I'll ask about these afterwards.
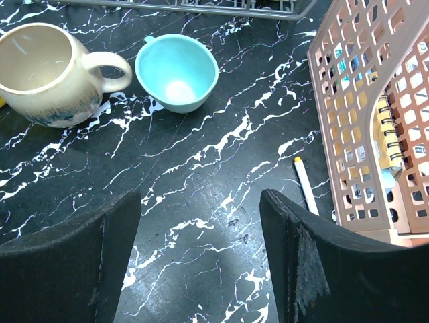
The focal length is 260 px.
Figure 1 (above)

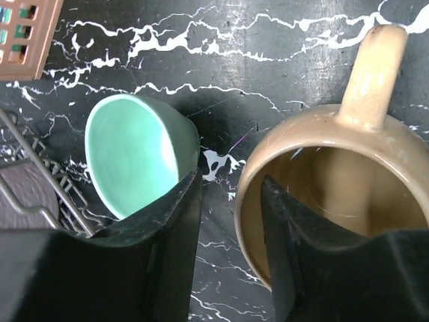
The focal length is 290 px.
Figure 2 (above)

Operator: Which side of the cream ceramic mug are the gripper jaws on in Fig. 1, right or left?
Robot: Right.
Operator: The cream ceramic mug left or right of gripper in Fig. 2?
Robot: Right.
